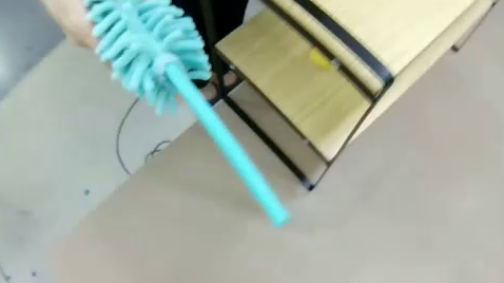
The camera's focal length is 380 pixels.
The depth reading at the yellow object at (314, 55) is 17.1 inches.
